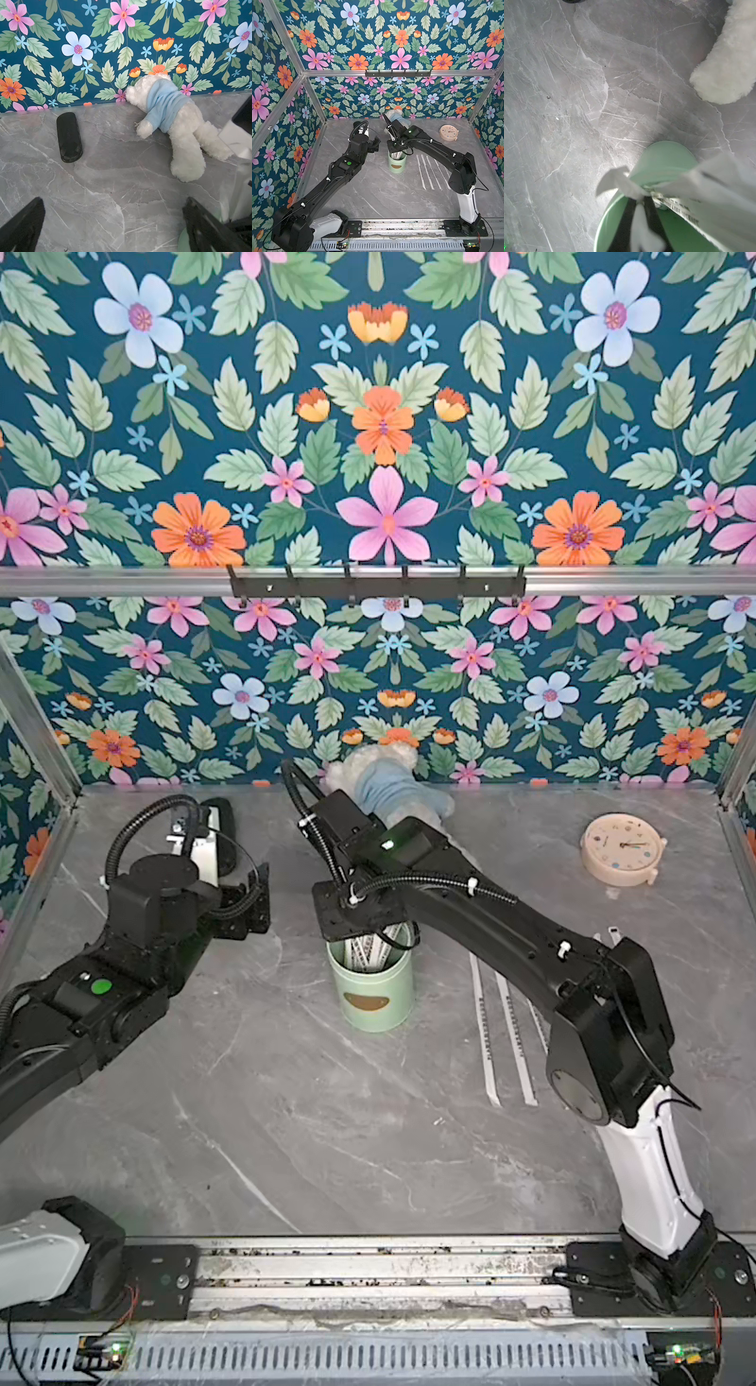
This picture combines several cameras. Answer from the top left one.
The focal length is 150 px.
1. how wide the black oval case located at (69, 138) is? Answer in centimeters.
roughly 6.1 cm
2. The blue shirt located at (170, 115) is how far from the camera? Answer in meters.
roughly 0.370 m
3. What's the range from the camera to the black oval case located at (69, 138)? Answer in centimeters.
roughly 40.6 cm
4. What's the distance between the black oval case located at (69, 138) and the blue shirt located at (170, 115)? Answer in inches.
roughly 10.7 in
